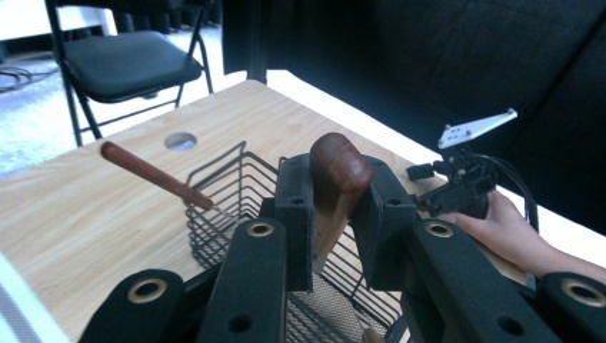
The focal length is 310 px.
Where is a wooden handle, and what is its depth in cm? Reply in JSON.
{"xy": [115, 153], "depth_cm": 20.3}
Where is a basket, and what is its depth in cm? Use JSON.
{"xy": [330, 315], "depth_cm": 32.5}
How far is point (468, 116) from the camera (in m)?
1.182
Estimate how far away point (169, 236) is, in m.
0.369
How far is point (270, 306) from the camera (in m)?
0.050
